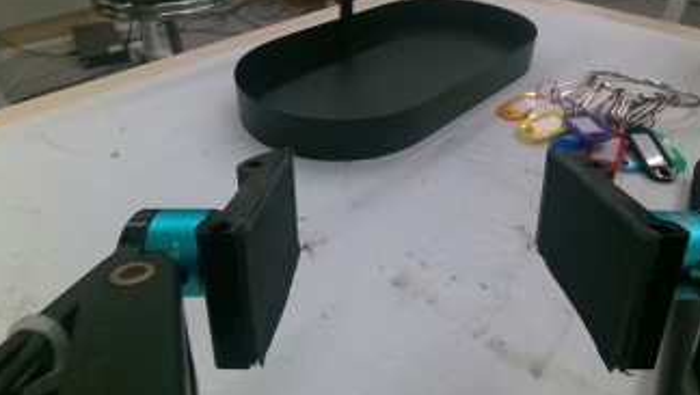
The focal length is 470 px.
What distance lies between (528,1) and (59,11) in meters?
1.573

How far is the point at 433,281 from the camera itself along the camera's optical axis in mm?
219

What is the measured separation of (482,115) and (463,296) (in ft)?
0.570

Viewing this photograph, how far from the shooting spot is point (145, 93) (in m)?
0.371

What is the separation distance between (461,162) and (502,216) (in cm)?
5.4

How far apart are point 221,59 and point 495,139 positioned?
25.5 centimetres

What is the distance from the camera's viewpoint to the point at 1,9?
4.714 feet

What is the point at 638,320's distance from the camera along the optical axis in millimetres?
74

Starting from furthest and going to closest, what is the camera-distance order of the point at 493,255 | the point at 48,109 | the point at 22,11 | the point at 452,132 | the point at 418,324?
the point at 22,11
the point at 48,109
the point at 452,132
the point at 493,255
the point at 418,324

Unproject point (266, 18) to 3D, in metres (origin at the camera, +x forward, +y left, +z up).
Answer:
(2.368, 0.419, 0.914)

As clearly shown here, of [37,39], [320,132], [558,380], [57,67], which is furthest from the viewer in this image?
[37,39]

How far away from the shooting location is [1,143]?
1.042ft

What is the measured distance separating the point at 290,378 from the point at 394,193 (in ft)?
0.405

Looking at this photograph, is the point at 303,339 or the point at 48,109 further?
the point at 48,109

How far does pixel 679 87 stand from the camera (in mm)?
378

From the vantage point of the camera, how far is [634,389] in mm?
175

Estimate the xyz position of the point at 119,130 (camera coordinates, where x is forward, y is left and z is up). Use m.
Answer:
(0.329, 0.158, 0.047)

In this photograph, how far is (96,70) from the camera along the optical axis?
6.188ft

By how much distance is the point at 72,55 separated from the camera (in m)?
1.987

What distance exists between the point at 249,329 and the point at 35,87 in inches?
81.32

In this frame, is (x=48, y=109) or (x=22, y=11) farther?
(x=22, y=11)

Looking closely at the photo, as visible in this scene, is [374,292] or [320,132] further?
[320,132]

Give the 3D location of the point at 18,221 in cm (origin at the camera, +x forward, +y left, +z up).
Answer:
(25.7, 17.5, -1.2)
